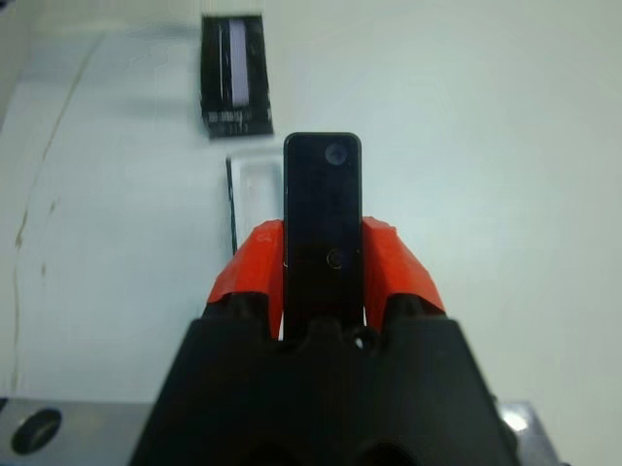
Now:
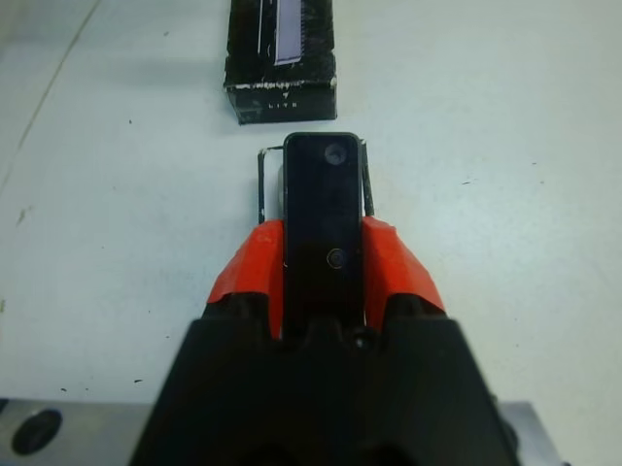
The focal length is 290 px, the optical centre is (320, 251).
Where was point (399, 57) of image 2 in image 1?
[314, 92]
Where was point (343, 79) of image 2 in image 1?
[278, 106]
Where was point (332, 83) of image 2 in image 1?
[269, 110]
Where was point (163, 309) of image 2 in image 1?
[168, 259]
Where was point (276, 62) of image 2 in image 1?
[233, 98]
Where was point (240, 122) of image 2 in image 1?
[210, 139]
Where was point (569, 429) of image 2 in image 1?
hidden
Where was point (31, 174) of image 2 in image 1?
[55, 178]
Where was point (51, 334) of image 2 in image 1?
[87, 283]
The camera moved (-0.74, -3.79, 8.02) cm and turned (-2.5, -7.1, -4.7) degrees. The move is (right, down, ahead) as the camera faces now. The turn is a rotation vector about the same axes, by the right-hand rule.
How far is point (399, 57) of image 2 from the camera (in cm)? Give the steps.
In image 1: (314, 92)
Lens distortion: small
With the camera's turn undone = (314, 92) rotated by (2.5, 7.1, 4.7) degrees = (364, 75)
Shift in x = 364 - 399 = -35 px
Pixels from centre = 364 - 320 = 44 px
Depth = (focal length × move right - pixels from centre × move ahead) / shift = (290 × (-0.74) - 44 × 8.02) / (-35) = (-214.6 - 352.88) / (-35) = -567.48 / (-35) = 16.2 cm
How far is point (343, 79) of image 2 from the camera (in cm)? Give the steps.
In image 1: (278, 106)
Lens distortion: small
With the camera's turn undone = (278, 106) rotated by (2.5, 7.1, 4.7) degrees = (326, 89)
Shift in x = 326 - 343 = -17 px
Pixels from centre = 326 - 320 = 6 px
Depth = (focal length × move right - pixels from centre × move ahead) / shift = (290 × (-0.74) - 6 × 8.02) / (-17) = (-214.6 - 48.12) / (-17) = -262.72 / (-17) = 15.5 cm
